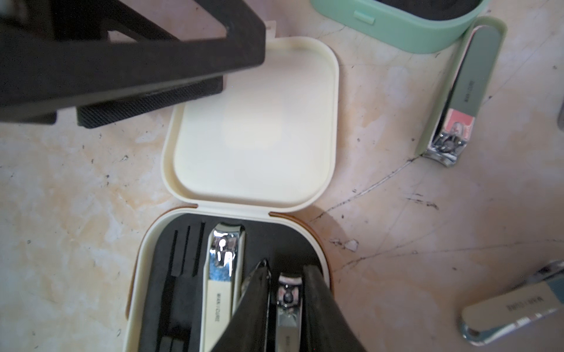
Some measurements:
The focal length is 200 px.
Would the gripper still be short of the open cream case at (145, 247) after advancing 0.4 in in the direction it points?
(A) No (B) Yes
B
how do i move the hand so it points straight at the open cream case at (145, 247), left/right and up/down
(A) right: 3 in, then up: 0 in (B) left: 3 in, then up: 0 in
B
